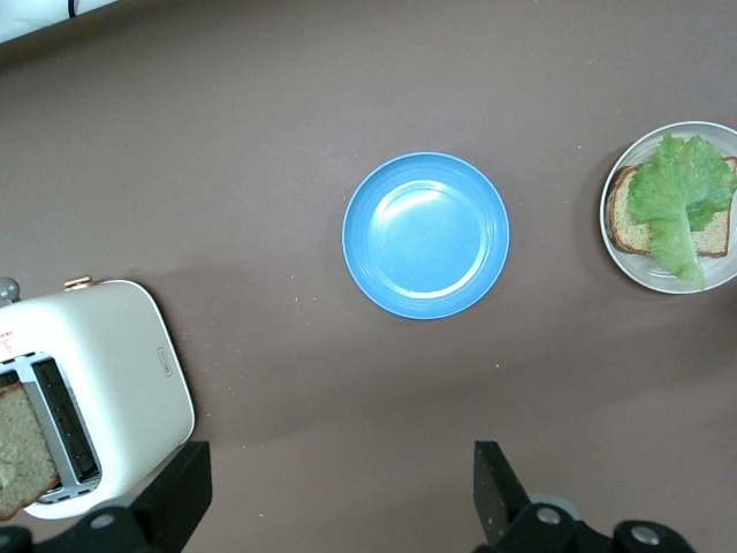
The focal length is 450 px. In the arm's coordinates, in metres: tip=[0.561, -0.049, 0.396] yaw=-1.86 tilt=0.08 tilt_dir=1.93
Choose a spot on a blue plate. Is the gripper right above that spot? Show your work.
Blue plate: at (426, 225)
Going straight down, the gripper lands at: (385, 287)
Error right in the picture ≈ 0.052 m
Error up in the picture ≈ 0.076 m
Picture right, in the arm's axes = (cos(yaw), sin(yaw)) = (cos(-1.86), sin(-1.86)) = (-0.285, -0.958)
Picture up, in the arm's axes = (-sin(yaw), cos(yaw)) = (0.958, -0.285)
Move = error right * picture right + error up * picture up = 0.052 * (-0.285, -0.958) + 0.076 * (0.958, -0.285) = (0.058, -0.071) m
Goal = tip + move = (0.561, -0.049) + (0.058, -0.071) = (0.619, -0.120) m
Distance to move = sqrt(0.058^2 + (-0.071)^2) = 0.092 m
Lined up (within 0.02 m)? 0.092 >= 0.02, so no
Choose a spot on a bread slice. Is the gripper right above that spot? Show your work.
Bread slice: at (29, 475)
Going straight down, the gripper lands at: (385, 287)
Error right in the picture ≈ -0.329 m
Error up in the picture ≈ -0.148 m
Picture right, in the arm's axes = (cos(yaw), sin(yaw)) = (cos(-1.86), sin(-1.86)) = (-0.285, -0.958)
Picture up, in the arm's axes = (-sin(yaw), cos(yaw)) = (0.958, -0.285)
Move = error right * picture right + error up * picture up = -0.329 * (-0.285, -0.958) + (-0.148) * (0.958, -0.285) = (-0.048, 0.357) m
Goal = tip + move = (0.561, -0.049) + (-0.048, 0.357) = (0.513, 0.308) m
Distance to move = sqrt((-0.048)^2 + 0.357^2) = 0.360 m
Lined up (within 0.02 m)? 0.360 >= 0.02, so no
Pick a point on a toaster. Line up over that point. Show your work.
Toaster: at (88, 348)
Going straight down, the gripper lands at: (385, 287)
Error right in the picture ≈ -0.288 m
Error up in the picture ≈ -0.037 m
Picture right, in the arm's axes = (cos(yaw), sin(yaw)) = (cos(-1.86), sin(-1.86)) = (-0.285, -0.958)
Picture up, in the arm's axes = (-sin(yaw), cos(yaw)) = (0.958, -0.285)
Move = error right * picture right + error up * picture up = -0.288 * (-0.285, -0.958) + (-0.037) * (0.958, -0.285) = (0.047, 0.286) m
Goal = tip + move = (0.561, -0.049) + (0.047, 0.286) = (0.608, 0.237) m
Distance to move = sqrt(0.047^2 + 0.286^2) = 0.290 m
Lined up to begin with (within 0.02 m)? 0.290 >= 0.02, so no
